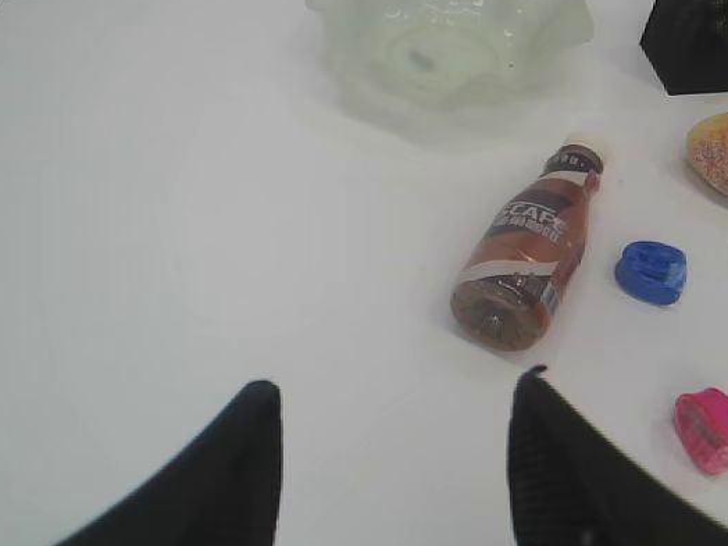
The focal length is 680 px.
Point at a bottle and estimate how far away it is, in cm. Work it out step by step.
Pixel: (513, 281)
Edge pixels: (494, 221), (579, 263)
Apparent span = sqrt((579 - 494)**2 + (263 - 221)**2) = 95 px
Real span ~ 5.5 cm
Depth = focal length * real span / apparent span = 680 * 5.5 / 95 = 39.4 cm
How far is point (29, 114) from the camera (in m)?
0.52
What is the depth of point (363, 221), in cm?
46.3
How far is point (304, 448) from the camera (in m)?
0.36
